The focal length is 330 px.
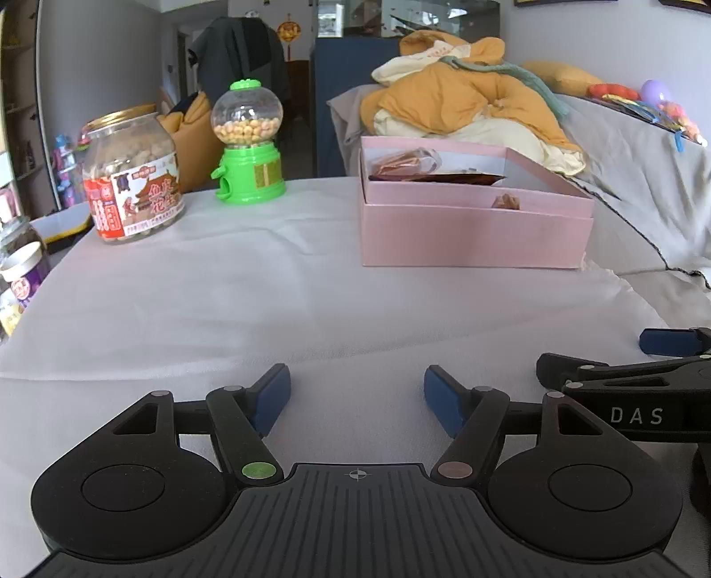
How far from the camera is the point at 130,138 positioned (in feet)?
0.85

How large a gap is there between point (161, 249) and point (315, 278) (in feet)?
0.54

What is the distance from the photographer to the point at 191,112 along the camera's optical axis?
1.17 metres

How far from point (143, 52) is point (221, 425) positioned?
4976 mm

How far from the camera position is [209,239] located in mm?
290

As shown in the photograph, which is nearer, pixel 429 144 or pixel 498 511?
pixel 498 511

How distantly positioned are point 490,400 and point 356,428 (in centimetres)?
7.1

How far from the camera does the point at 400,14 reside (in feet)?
4.16

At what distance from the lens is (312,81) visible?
4.633 ft

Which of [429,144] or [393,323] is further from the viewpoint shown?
[429,144]

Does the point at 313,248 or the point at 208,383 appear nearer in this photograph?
the point at 208,383

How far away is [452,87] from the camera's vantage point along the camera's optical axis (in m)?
0.85

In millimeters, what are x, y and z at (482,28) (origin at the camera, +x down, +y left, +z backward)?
(-1475, -700, -1313)

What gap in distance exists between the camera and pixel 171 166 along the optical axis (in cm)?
30.7

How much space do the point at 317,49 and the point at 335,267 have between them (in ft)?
4.72

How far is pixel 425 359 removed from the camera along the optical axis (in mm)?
176

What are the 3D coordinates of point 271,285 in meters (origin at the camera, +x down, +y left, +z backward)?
(-0.006, 0.060, -0.231)

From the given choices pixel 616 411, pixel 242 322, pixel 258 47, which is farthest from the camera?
pixel 258 47

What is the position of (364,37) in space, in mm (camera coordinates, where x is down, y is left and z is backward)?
(-1176, -34, -1199)

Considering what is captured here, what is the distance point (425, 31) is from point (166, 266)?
1.50m

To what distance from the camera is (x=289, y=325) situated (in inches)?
7.75

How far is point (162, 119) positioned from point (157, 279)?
4.660 feet

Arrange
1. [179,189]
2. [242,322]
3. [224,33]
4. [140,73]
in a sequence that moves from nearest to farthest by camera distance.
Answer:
[242,322], [179,189], [224,33], [140,73]
